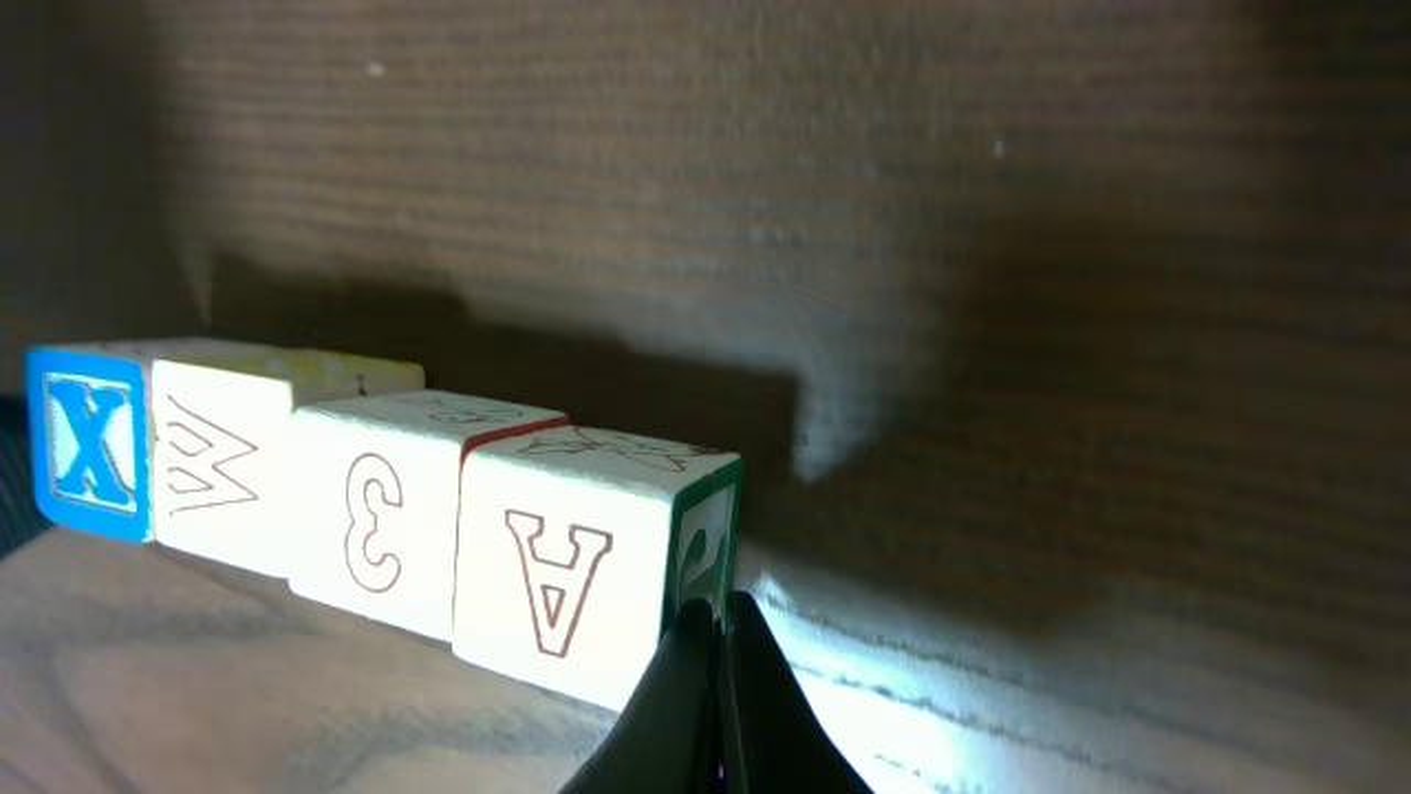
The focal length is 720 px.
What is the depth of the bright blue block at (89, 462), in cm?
12.1
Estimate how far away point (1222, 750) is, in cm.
9.2
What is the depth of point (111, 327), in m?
0.16
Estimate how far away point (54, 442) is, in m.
0.12
